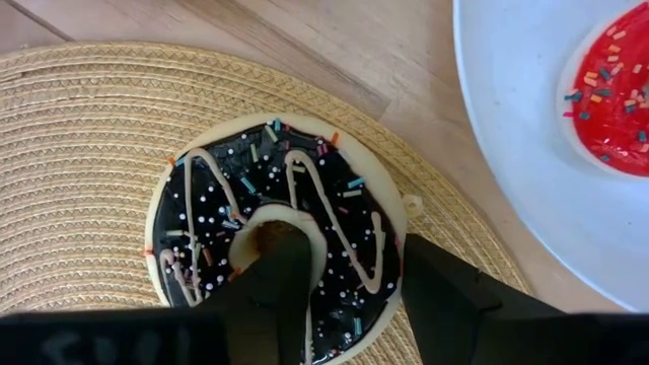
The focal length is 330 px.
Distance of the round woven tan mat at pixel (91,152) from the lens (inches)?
roughly 5.0 inches
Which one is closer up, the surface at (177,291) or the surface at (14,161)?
the surface at (177,291)
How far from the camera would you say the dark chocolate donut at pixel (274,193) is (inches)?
roughly 3.8 inches
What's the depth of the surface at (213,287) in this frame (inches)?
roughly 4.0 inches
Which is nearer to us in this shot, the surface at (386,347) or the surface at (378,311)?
the surface at (378,311)
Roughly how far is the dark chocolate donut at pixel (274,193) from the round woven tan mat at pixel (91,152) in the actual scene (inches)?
roughly 3.3 inches
